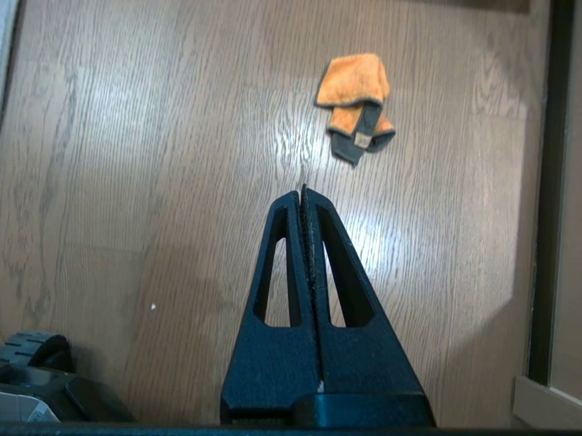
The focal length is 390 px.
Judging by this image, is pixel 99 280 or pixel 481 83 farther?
pixel 481 83

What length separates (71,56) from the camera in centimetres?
63.4

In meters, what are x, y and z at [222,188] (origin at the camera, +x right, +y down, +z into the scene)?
(-0.113, -0.049, 0.630)

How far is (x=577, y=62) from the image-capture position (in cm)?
61.0

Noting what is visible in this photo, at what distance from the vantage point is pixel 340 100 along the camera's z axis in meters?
0.635

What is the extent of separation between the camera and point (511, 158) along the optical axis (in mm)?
673

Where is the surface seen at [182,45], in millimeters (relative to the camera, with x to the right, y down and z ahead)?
(-185, -295, 648)

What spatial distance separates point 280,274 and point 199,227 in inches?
5.94

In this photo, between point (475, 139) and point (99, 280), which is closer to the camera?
point (99, 280)

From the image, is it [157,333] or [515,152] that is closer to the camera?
[157,333]

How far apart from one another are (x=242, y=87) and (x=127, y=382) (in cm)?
51.3

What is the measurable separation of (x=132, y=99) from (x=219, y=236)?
0.895 ft

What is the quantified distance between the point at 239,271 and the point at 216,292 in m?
0.049

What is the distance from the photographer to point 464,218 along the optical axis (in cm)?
65.6

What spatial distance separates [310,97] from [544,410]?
0.586 metres

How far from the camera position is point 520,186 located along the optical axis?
2.197 feet

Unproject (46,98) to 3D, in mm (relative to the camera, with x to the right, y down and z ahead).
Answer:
(-412, -202, 625)

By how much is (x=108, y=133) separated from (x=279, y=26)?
34.3 cm

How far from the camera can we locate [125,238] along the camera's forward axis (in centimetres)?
61.3

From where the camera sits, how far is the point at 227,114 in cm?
64.2

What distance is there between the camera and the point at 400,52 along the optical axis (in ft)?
2.214
